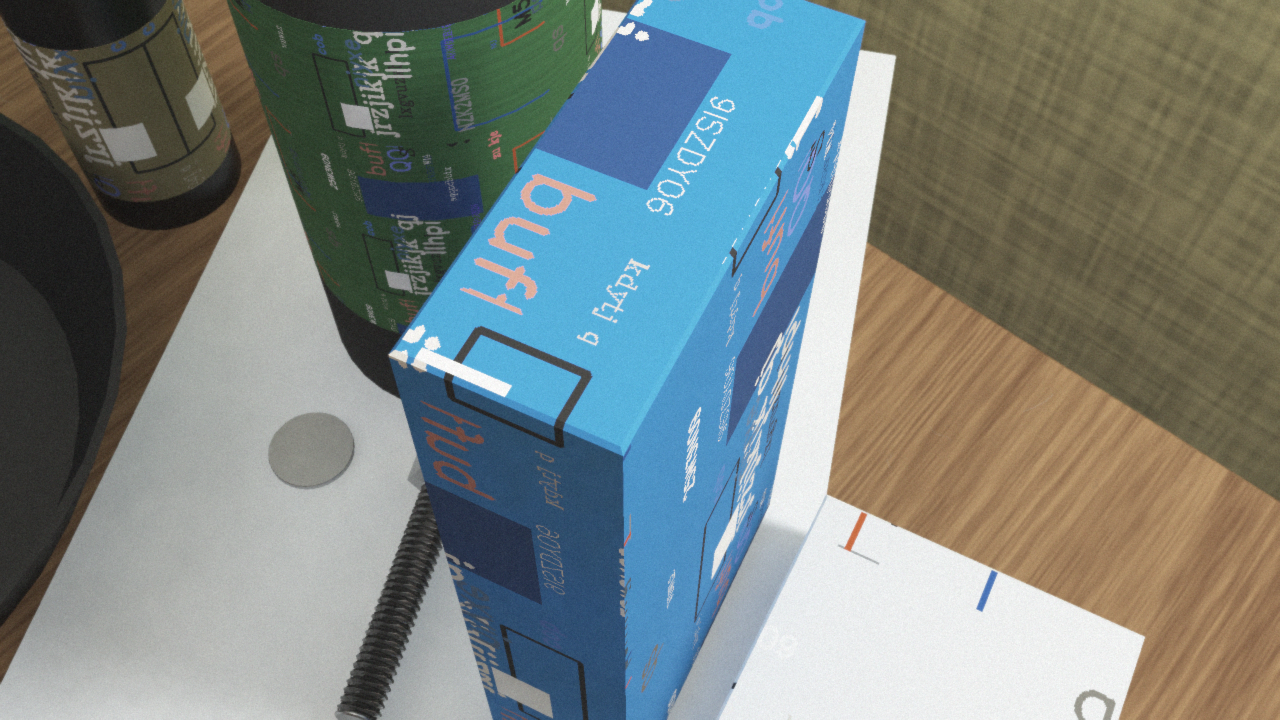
> please estimate depth for the bolt @ (394, 611)
Measure in m. Answer in a sentence.
It's 0.353 m away.
> Depth reading at the coin @ (311, 450) in m? Answer in a sentence.
Its depth is about 0.393 m.
> Which is nearer to the camera, would you say: the point at (763, 426) or the point at (591, 351)? Answer in a sentence.
The point at (591, 351) is nearer.
> i need the depth for the point at (967, 22)
Measure in m. Tell me briefly.
0.629 m from the camera.
> Pick the farther one: the point at (478, 651) or the point at (814, 601). Tell me briefly.
The point at (814, 601).
> How far do you reckon the coin @ (311, 450) is from the point at (627, 624) in m? Tell me briefly.
Approximately 0.184 m.
